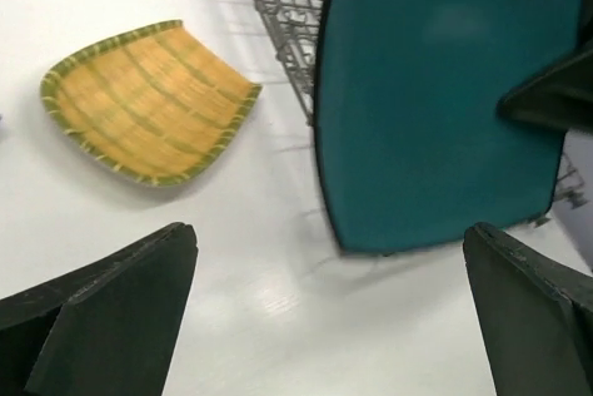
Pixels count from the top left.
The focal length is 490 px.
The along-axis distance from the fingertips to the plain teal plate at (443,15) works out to 159 millimetres.
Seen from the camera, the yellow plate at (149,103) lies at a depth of 512 millimetres.
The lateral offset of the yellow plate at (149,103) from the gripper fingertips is 203 millimetres to the left.
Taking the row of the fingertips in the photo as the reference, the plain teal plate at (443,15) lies above it.
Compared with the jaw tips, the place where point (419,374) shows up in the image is lower.
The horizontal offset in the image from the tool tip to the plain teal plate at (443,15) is 59 millimetres to the right.
